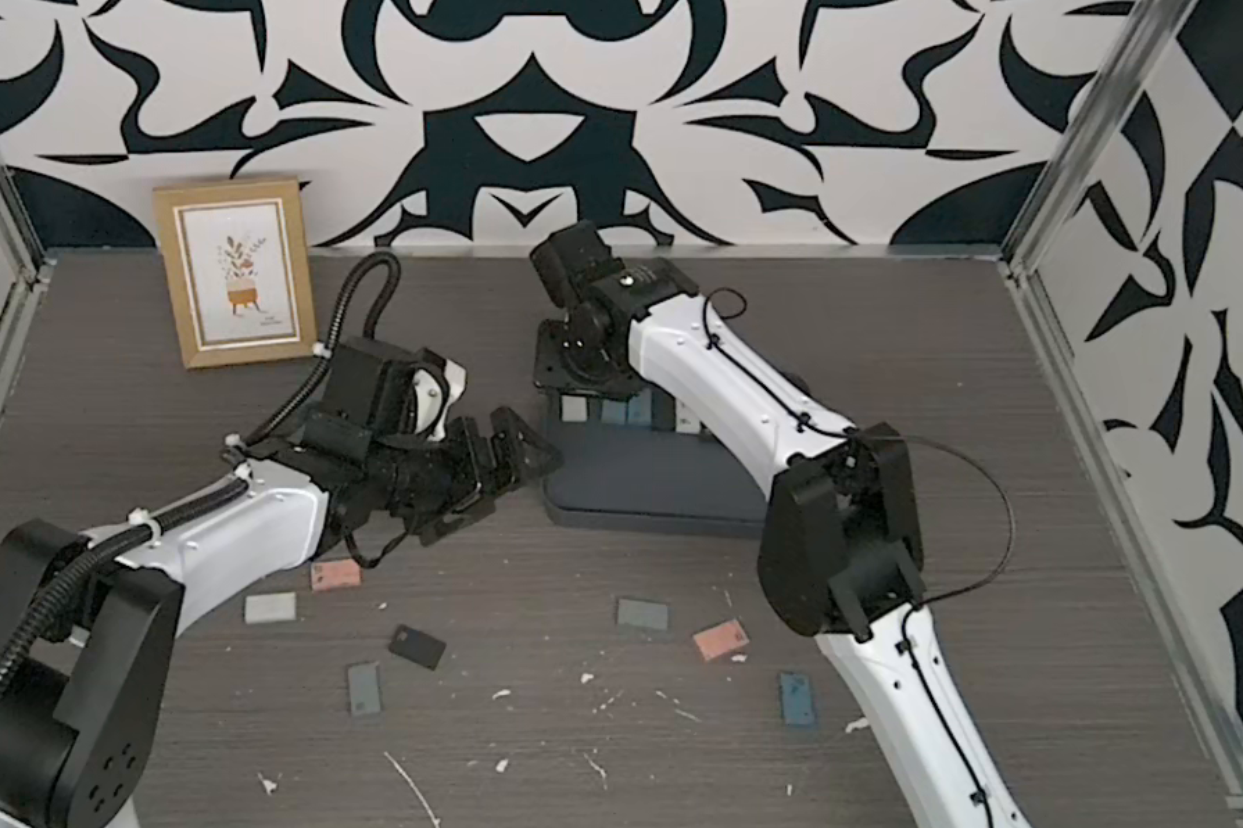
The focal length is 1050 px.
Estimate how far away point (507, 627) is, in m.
0.939
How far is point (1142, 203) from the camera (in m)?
1.059
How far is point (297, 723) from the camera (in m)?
0.891
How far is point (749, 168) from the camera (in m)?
1.188
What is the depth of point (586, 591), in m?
0.964
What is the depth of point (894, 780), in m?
0.708
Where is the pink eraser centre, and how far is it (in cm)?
(727, 637), 92.8 cm
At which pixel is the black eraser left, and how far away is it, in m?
(416, 647), 0.930 m
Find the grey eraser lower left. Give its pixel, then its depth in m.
(362, 680), 0.901 m
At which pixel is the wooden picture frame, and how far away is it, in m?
(242, 273), 1.081 m
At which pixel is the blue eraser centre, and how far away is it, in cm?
(795, 688), 89.5 cm
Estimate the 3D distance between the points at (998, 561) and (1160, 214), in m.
0.604
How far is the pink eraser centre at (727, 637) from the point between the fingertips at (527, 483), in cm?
22.7
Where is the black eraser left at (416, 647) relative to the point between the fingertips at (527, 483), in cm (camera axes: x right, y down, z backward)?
-9.7, 14.8, -3.1
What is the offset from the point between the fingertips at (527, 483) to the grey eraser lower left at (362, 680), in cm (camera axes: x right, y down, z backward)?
-14.1, 16.9, -0.1
